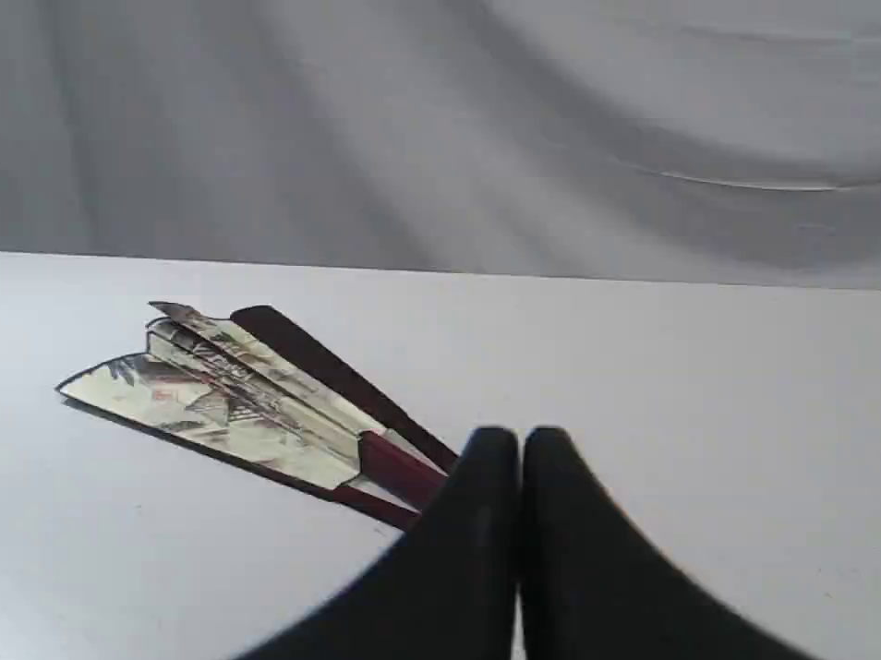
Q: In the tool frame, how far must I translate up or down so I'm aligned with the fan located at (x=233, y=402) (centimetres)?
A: 16.4 centimetres down.
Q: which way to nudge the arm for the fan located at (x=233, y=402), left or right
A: Left.
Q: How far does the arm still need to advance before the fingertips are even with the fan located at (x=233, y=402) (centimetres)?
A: Approximately 34.2 centimetres.
